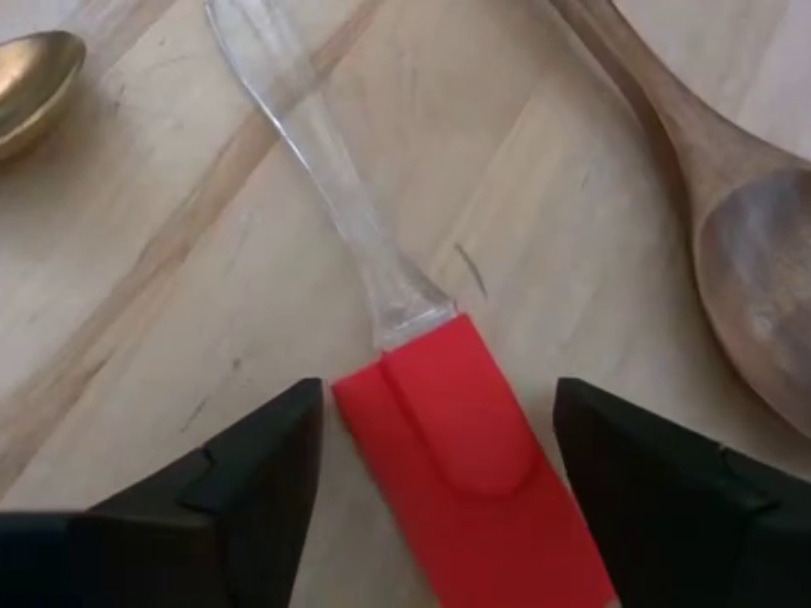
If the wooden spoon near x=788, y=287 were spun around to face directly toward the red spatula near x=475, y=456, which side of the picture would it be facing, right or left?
left
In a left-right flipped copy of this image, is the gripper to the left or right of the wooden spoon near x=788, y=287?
right
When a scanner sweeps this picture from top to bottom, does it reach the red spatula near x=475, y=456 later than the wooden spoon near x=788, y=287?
yes
